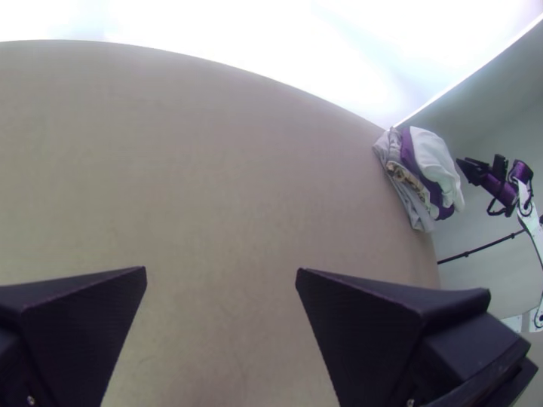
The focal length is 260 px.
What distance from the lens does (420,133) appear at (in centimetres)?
67.8

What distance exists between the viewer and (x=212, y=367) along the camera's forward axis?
248 mm

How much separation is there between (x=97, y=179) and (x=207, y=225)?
145 millimetres

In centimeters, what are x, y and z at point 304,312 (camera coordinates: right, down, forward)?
(5.2, 15.5, 35.2)

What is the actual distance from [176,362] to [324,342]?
22.0cm

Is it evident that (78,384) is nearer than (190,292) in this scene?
Yes

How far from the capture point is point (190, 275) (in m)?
0.277

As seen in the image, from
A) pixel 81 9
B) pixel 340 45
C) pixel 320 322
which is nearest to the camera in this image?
pixel 320 322

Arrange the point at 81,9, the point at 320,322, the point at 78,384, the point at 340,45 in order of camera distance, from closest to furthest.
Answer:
the point at 78,384
the point at 320,322
the point at 81,9
the point at 340,45

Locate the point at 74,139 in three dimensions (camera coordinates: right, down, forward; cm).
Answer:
(-23.7, -8.2, 24.4)

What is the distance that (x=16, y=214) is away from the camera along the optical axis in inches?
6.91

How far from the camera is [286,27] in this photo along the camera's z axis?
610 mm

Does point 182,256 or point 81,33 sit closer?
point 182,256

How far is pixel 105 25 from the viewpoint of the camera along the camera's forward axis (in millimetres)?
432

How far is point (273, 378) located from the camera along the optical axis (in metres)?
0.285

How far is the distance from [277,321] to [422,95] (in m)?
1.151

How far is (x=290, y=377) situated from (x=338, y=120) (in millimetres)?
579

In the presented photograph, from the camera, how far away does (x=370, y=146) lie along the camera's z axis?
0.695 metres

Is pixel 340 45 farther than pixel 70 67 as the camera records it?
Yes

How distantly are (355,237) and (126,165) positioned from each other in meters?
0.414

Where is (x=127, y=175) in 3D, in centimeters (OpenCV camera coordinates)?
(-16.9, -3.5, 27.3)

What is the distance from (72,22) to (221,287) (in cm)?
69.4

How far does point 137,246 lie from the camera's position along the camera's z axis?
0.252 metres
